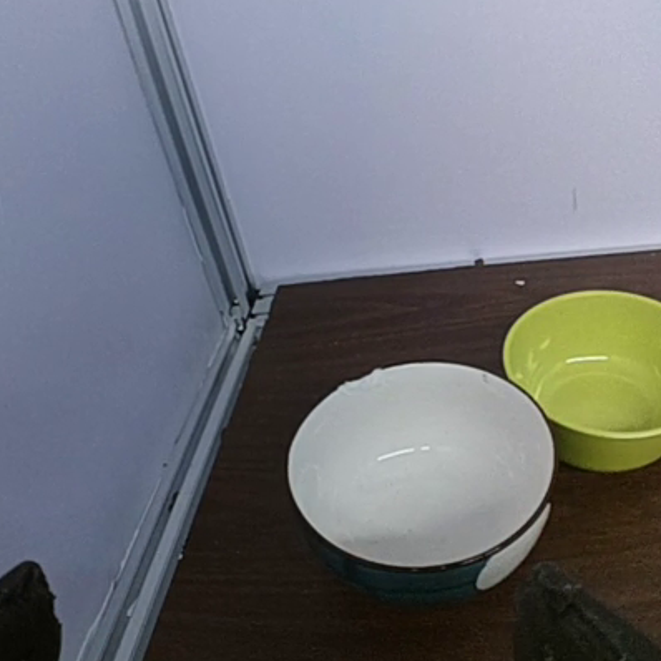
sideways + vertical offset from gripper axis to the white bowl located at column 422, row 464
right 0.068 m, then down 0.088 m
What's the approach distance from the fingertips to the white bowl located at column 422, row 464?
0.146 m
